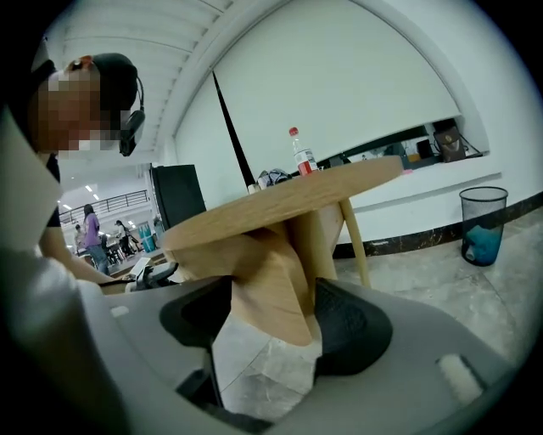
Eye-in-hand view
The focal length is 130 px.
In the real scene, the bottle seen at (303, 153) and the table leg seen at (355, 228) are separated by 299 mm, point to point.
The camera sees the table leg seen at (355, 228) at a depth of 373 mm.
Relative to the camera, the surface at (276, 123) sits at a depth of 911 mm.
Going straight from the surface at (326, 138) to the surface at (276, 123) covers 439 mm.
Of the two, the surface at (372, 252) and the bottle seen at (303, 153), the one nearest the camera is the bottle seen at (303, 153).
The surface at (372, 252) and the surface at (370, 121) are 755 mm apart.
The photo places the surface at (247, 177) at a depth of 1256 mm.
